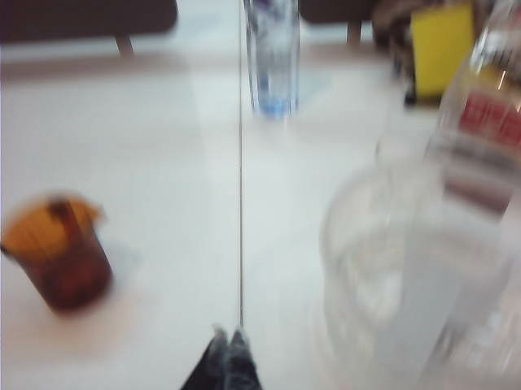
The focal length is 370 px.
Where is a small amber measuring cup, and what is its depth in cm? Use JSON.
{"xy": [71, 274], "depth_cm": 25.3}
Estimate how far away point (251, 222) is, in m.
0.331
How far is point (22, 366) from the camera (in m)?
0.243
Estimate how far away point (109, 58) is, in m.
0.635
